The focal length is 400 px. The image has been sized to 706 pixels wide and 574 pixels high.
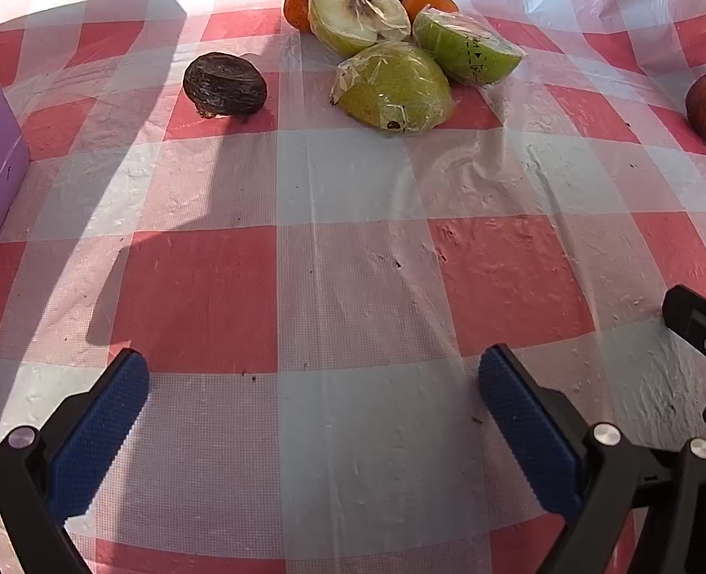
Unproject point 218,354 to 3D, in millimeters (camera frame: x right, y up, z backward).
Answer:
(-40, -21, -114)

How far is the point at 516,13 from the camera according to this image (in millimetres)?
274

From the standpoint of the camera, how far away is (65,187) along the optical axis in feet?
0.47

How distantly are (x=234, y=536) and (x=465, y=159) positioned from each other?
0.542 ft

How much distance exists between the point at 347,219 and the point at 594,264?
0.10 meters

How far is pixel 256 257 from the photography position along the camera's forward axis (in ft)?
0.43

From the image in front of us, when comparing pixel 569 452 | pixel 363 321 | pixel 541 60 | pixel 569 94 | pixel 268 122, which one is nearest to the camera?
pixel 569 452

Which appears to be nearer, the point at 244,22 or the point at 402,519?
the point at 402,519

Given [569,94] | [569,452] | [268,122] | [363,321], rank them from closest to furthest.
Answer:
1. [569,452]
2. [363,321]
3. [268,122]
4. [569,94]

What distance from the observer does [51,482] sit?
5.2cm

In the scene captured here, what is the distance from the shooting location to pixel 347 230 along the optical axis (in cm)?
14.1

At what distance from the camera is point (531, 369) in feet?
0.39

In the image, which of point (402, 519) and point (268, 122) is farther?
point (268, 122)

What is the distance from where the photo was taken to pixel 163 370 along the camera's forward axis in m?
0.11

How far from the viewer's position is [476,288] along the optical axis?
132 mm

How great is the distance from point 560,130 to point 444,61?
0.07 meters

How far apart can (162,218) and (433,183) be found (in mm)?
108

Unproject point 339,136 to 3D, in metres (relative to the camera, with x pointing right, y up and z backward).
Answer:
(-0.005, 0.066, -0.167)

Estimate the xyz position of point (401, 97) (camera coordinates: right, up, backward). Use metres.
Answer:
(0.023, 0.081, -0.159)

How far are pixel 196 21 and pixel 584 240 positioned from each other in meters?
0.29

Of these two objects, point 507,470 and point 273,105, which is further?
point 273,105

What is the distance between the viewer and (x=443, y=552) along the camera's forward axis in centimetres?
9.0

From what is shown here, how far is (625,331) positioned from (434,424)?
0.279 ft
